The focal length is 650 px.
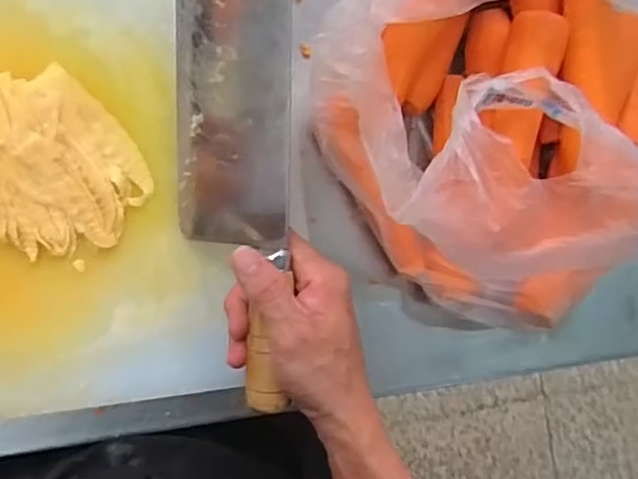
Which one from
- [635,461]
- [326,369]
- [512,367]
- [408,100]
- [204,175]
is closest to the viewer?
[326,369]

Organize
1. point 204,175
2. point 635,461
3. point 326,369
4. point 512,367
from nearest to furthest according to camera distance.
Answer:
point 326,369, point 204,175, point 512,367, point 635,461

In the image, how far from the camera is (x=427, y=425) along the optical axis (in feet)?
4.755

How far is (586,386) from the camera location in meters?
1.536

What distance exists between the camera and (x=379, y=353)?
0.515 metres

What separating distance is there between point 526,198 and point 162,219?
23.6cm

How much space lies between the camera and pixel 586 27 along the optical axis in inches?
18.96

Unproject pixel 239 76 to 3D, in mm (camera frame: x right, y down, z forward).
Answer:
(-51, -103, 414)

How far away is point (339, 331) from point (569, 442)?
4.384 feet

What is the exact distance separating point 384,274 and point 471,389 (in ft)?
3.546

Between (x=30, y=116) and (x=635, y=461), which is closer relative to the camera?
(x=30, y=116)

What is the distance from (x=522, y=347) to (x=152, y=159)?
0.326m

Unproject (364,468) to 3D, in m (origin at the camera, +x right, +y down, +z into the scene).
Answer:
(0.027, 0.139, 0.391)

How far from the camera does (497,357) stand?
53.4 cm

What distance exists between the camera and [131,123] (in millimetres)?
451

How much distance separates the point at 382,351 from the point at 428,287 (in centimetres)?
6.6

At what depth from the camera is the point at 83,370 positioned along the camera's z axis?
430mm

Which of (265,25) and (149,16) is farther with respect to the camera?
(149,16)

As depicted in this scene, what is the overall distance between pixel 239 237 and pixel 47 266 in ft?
0.439

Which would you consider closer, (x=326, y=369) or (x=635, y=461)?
(x=326, y=369)

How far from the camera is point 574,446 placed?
1.528 metres

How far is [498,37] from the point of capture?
0.499 meters

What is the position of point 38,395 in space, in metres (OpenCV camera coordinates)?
(-0.189, 0.105, 0.424)
